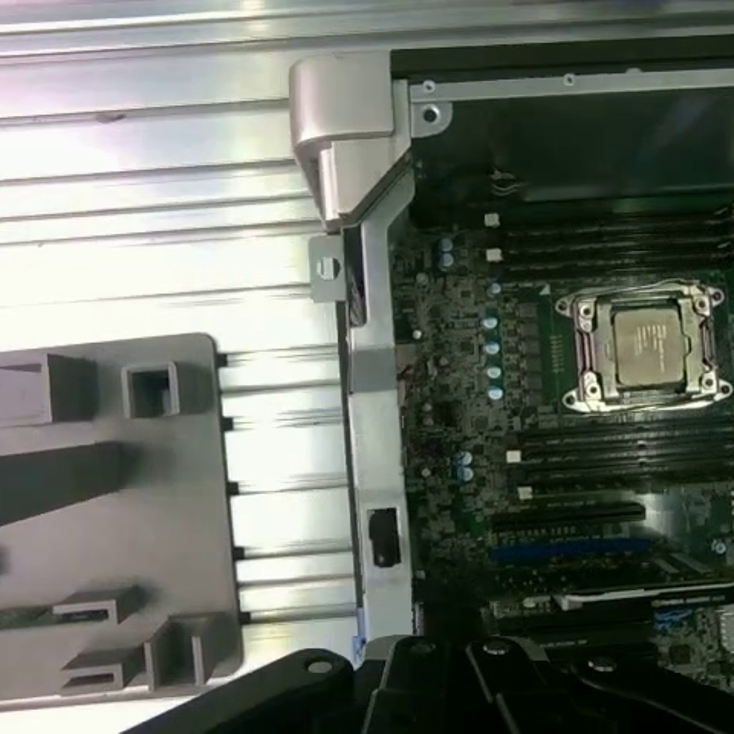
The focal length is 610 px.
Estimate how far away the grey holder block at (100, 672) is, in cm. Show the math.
True size ≈ 2.4 cm
Opposite edges: (99, 650), (102, 691)
Size in the image = √((102 - 99)² + (691 - 650)²) = 41 px
Depth = focal length · true size / size in the image = 610 · 2.4 / 41 = 35.7 cm
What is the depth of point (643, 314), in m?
0.35
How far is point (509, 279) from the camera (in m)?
0.36
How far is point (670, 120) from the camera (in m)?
0.26
